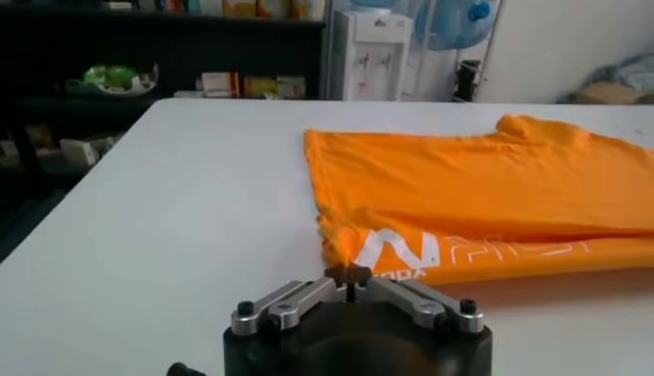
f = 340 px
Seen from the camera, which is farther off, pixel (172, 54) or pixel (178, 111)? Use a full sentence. Between pixel (172, 54) and pixel (178, 111), the greater distance from the camera belongs to pixel (172, 54).
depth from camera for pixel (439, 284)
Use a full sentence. Pixel (439, 284) lies at roughly 27.4 centimetres from the camera.
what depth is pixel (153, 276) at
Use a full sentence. In this image, the depth of pixel (153, 276) is roughly 25.9 centimetres.
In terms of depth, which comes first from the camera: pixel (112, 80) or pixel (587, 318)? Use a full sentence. Comparing pixel (112, 80) and pixel (587, 318), the smaller distance from the camera belongs to pixel (587, 318).
